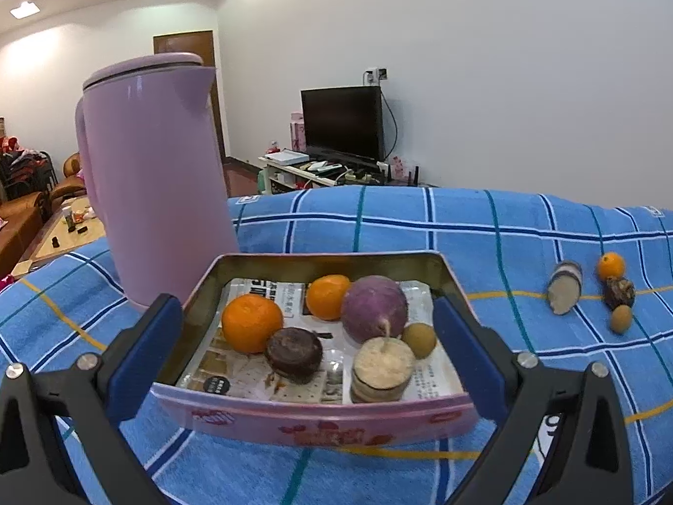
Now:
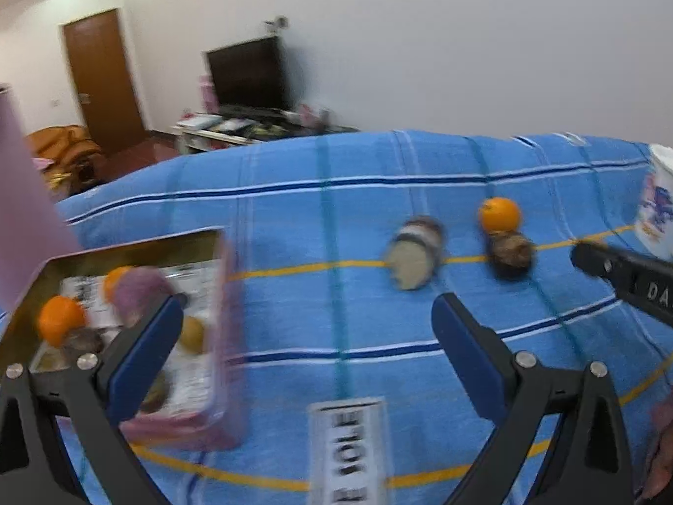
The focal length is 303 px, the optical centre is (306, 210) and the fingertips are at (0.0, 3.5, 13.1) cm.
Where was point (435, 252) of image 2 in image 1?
[581, 286]
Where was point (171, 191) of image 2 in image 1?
[356, 215]
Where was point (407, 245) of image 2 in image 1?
[565, 280]
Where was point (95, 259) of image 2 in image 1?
[271, 264]
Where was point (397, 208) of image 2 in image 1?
[547, 255]
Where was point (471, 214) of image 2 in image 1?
[591, 264]
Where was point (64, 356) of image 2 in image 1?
[275, 358]
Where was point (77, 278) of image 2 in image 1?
[252, 281]
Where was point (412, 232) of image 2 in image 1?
[569, 270]
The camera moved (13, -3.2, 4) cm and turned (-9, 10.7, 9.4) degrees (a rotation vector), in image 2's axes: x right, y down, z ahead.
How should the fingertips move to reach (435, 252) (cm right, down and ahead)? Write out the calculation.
In image 1: (581, 286)
Lens distortion: too large to triangulate
Estimated depth ≈ 19.5 cm
Right of the camera ≈ 8.9 cm
Down from the camera ≈ 2.9 cm
Offset = (right, down, depth) - fingertips = (8.9, 2.9, 19.5) - (0.0, 3.5, 13.1) = (8.9, -0.6, 6.4) cm
Between the fingers? no
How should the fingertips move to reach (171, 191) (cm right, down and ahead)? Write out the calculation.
In image 1: (356, 215)
Lens distortion: too large to triangulate
Estimated depth ≈ 29.1 cm
Right of the camera ≈ -14.0 cm
Down from the camera ≈ -1.9 cm
Offset = (right, down, depth) - fingertips = (-14.0, -1.9, 29.1) - (0.0, 3.5, 13.1) = (-14.0, -5.4, 16.0) cm
Between the fingers? no
